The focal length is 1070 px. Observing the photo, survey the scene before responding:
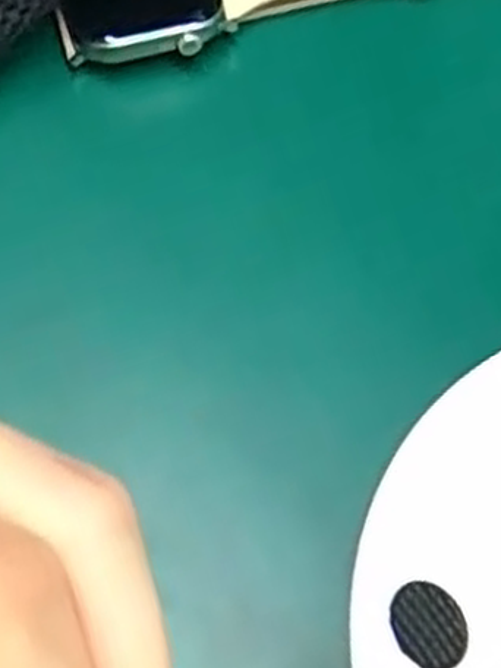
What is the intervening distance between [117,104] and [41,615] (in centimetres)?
20.0

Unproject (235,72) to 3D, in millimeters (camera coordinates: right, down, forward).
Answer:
(-4, -73, 292)

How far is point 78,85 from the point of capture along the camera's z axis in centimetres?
28.0

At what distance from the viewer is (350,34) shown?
29.5cm

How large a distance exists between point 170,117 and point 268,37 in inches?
1.41

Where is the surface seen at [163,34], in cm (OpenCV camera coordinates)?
(-2.3, -7.8, 27.2)

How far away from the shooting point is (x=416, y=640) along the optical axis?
0.128m

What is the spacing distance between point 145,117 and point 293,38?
0.047 metres

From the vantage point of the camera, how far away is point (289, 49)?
293mm

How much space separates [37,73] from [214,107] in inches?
1.93

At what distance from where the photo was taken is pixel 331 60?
0.296 m

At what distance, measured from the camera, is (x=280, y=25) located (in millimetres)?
292

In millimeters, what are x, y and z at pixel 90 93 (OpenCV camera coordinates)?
(-43, -64, 281)

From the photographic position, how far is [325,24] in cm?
29.4

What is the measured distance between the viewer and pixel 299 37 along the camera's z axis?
294 millimetres

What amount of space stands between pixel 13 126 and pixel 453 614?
0.631ft

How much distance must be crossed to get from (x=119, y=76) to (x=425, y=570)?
190 mm

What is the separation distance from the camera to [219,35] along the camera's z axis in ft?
0.930
